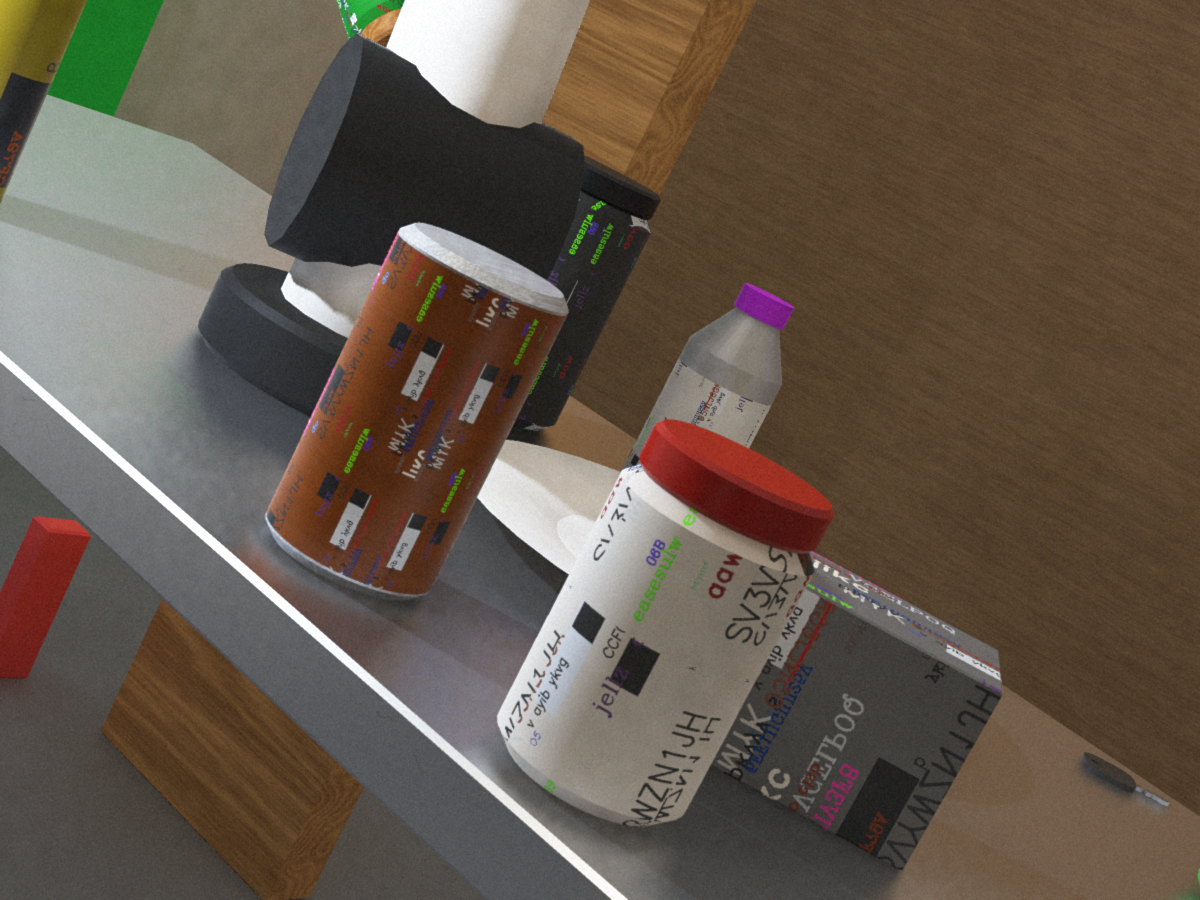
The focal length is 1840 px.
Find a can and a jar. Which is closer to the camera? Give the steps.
Can: at (414, 413), depth ≈ 62.7 cm
Jar: at (663, 625), depth ≈ 53.9 cm
Comparison: 53.9 < 62.7
Closer: jar
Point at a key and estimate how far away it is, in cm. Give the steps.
Pixel: (1117, 776)
Endpoints: (1081, 757), (1168, 804)
Apparent size = sqrt((1168 - 1081)^2 + (804 - 757)^2) = 99 px
Actual size ≈ 4.9 cm
Distance = focal length * actual size / apparent size = 1840 * 4.9 / 99 = 91.1 cm
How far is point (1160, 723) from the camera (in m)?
3.86
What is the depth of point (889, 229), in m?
4.23
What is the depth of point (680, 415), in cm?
98.2
